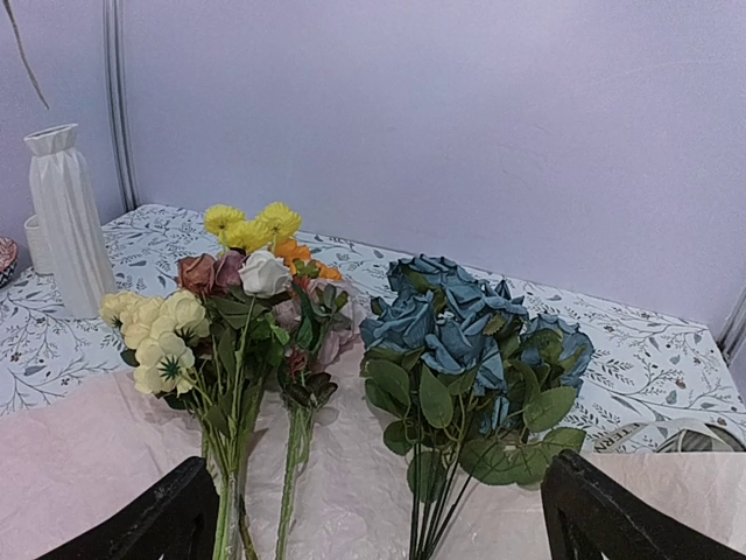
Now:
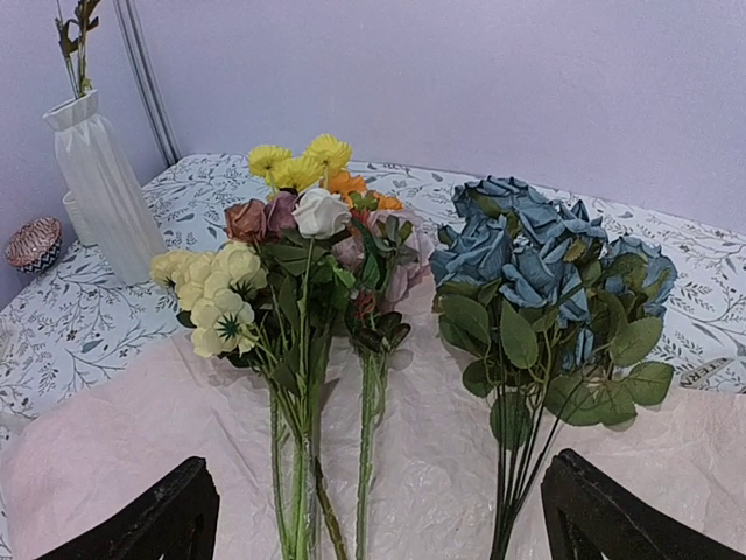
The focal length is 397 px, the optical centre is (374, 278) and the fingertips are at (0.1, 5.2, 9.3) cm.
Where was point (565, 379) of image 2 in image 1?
[481, 442]
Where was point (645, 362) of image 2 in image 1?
[558, 428]
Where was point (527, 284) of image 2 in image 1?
[447, 352]
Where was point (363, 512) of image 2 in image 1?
[282, 549]
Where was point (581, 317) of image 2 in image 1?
[497, 386]
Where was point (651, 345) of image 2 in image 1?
[563, 412]
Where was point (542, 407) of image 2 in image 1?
[456, 464]
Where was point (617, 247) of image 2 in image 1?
[535, 324]
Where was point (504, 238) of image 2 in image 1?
[428, 310]
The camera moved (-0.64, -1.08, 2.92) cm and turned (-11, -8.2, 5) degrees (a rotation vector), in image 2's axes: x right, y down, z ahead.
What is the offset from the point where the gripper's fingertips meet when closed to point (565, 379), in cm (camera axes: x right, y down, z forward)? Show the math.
Match in image 1: (481, 442)
Lens distortion: too large to triangulate
Depth by eye ~ 27.6 cm
Right of the camera ~ 14.8 cm
Down from the camera ~ 7.8 cm
Offset = (right, down, depth) - fingertips = (14.8, 7.8, 27.6) - (0.1, 5.2, 9.3) = (14.7, 2.6, 18.3) cm
If I closed now, would that point be between the fingertips? no
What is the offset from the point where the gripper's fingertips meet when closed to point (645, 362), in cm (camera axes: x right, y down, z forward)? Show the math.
Match in image 1: (558, 428)
Lens distortion: too large to triangulate
Depth by eye ~ 25.7 cm
Right of the camera ~ 21.2 cm
Down from the camera ~ 6.6 cm
Offset = (right, down, depth) - fingertips = (21.2, 6.6, 25.7) - (0.1, 5.2, 9.3) = (21.1, 1.4, 16.4) cm
If I closed now, would that point be between the fingertips? no
